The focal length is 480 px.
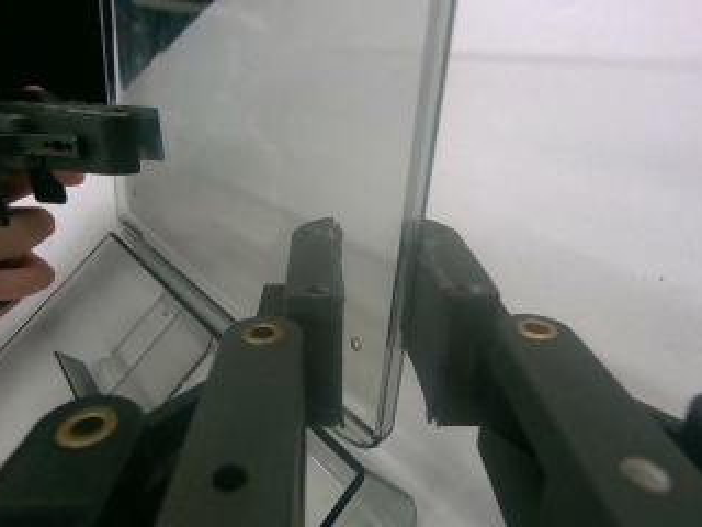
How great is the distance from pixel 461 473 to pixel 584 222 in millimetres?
91

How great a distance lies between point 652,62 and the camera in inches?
7.20

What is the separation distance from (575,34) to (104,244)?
0.232 metres

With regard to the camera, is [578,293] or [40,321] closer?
[578,293]

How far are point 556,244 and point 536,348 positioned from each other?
10.3cm

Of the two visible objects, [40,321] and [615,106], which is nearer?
[615,106]

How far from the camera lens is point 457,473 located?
13.6cm

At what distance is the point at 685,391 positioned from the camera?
12.3 centimetres

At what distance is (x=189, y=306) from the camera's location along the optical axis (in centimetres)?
16.3

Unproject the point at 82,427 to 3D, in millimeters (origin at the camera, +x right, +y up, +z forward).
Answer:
(-32, -19, 56)

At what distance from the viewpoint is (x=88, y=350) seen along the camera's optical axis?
233mm

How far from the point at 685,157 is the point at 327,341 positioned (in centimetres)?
14.5

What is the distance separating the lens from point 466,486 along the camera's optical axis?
5.25 inches

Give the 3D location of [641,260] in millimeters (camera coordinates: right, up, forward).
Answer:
(88, 1, 147)

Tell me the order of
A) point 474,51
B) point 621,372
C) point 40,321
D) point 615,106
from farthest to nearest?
1. point 474,51
2. point 40,321
3. point 615,106
4. point 621,372

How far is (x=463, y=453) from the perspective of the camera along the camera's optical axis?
0.139m

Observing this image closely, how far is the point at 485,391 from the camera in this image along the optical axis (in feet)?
0.265

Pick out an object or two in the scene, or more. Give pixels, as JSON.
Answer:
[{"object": "lid", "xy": [279, 141]}]
